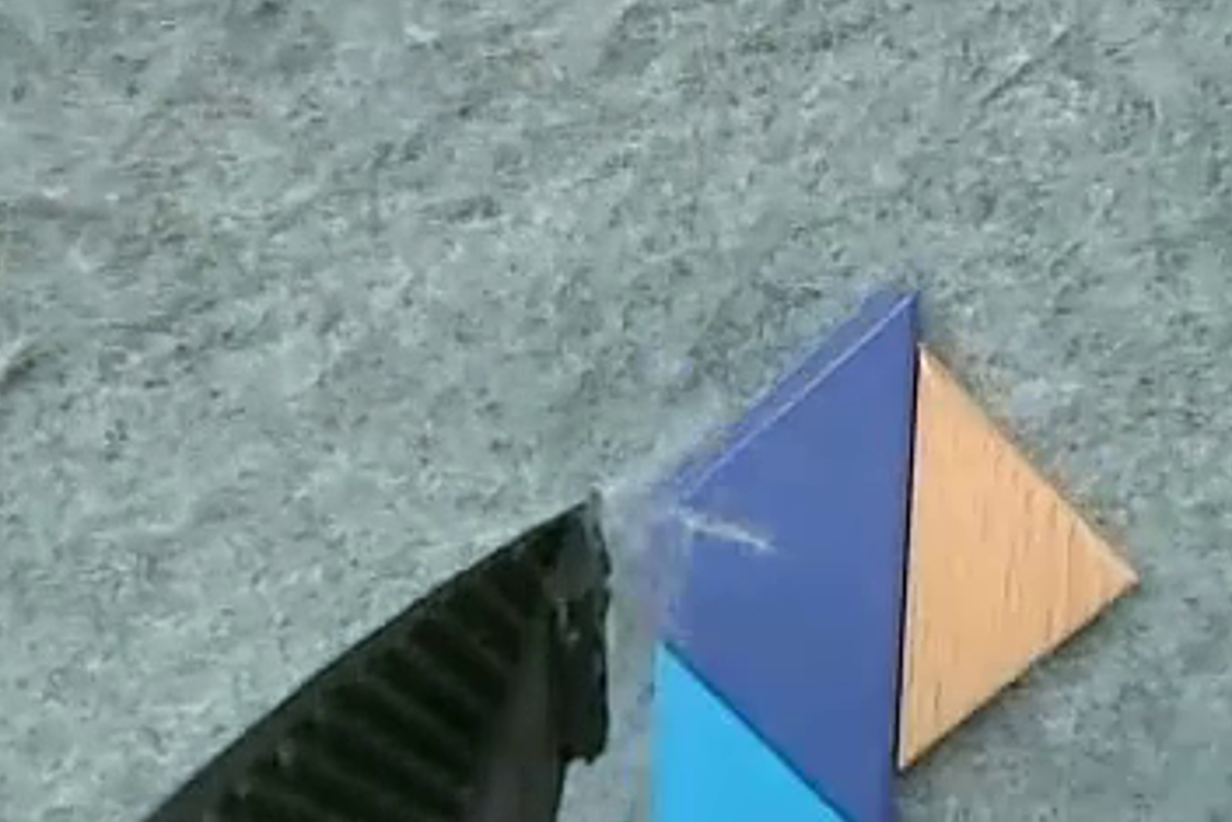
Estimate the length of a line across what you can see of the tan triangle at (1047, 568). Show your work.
Actual size ≈ 2.4 cm
Edges: (911, 561), (1134, 573)
Apparent size = √((1134 - 911)² + (573 - 561)²) = 223 px
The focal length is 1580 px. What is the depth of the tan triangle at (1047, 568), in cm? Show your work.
Distance from the camera = focal length · actual size / apparent size = 1580 · 2.4 / 223 = 17.0 cm
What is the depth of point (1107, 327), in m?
0.172
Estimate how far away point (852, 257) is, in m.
0.172
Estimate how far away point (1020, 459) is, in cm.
16.7
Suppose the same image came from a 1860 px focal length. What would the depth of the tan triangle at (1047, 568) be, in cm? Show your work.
Distance from the camera = focal length · actual size / apparent size = 1860 · 2.4 / 223 = 20.0 cm
